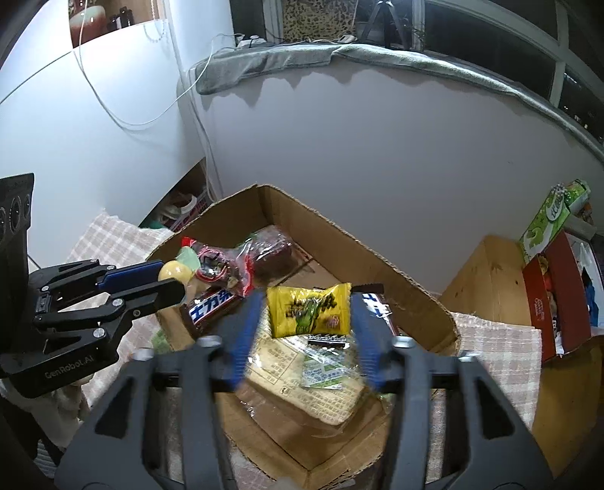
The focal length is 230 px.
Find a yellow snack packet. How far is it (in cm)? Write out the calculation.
Location: (296, 310)
Opposite edges: (308, 289), (310, 333)
Span in the image = √((310 - 308)² + (333 - 289)²) = 44 px
Real span ≈ 2.3 cm
Distance from the camera = focal length · real span / span in the image = 230 · 2.3 / 44 = 12.0 cm
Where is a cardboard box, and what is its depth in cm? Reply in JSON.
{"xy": [347, 264], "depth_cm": 21.7}
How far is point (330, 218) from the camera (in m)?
0.74
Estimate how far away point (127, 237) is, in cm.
31.0
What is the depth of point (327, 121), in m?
0.51
